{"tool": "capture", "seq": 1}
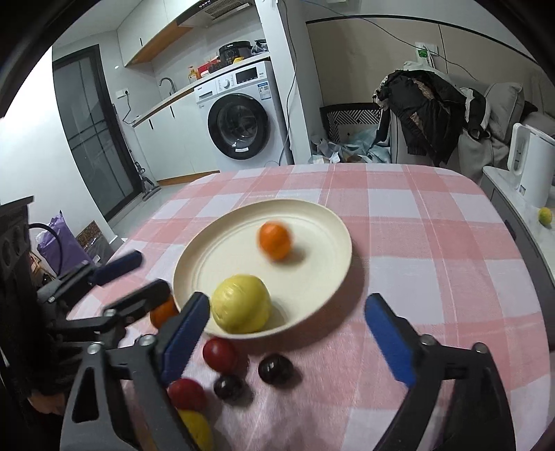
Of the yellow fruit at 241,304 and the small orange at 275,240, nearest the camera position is the yellow fruit.
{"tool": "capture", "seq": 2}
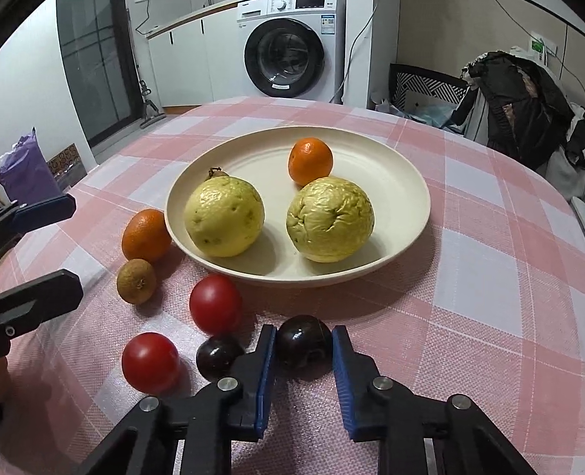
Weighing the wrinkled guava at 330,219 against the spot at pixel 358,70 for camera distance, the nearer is the wrinkled guava at 330,219.
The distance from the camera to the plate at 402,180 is 200 millimetres.
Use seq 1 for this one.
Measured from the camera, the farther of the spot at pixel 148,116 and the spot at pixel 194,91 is the spot at pixel 148,116.
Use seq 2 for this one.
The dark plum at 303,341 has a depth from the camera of 106 millimetres.
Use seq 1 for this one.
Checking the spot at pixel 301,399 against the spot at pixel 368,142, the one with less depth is the spot at pixel 301,399.
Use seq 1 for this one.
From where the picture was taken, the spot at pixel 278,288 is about 205 millimetres away.
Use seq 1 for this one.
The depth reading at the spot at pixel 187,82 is 1692 millimetres.
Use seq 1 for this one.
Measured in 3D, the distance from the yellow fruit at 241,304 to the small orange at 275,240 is 85 millimetres.
